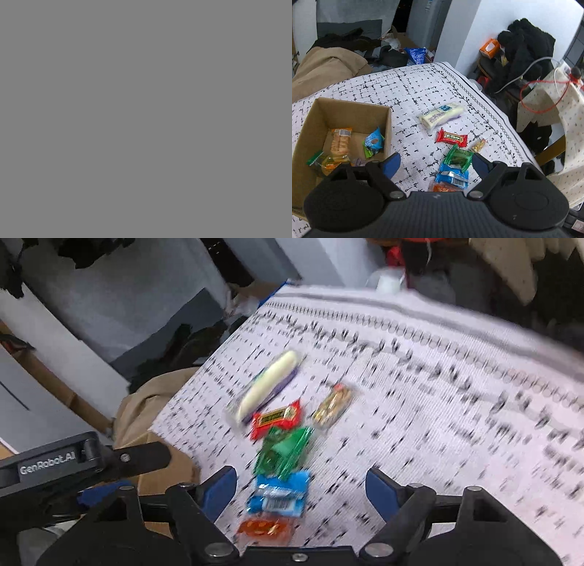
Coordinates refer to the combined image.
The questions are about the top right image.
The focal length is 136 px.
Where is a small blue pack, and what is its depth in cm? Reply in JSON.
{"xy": [374, 141], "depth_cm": 23.6}
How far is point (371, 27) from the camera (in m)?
1.280
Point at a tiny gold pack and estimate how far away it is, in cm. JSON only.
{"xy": [478, 145], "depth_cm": 31.0}
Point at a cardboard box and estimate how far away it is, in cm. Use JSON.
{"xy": [352, 111], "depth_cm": 21.5}
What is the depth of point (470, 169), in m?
0.284
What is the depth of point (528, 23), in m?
0.609
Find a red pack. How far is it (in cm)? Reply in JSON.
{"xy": [452, 138], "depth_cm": 30.5}
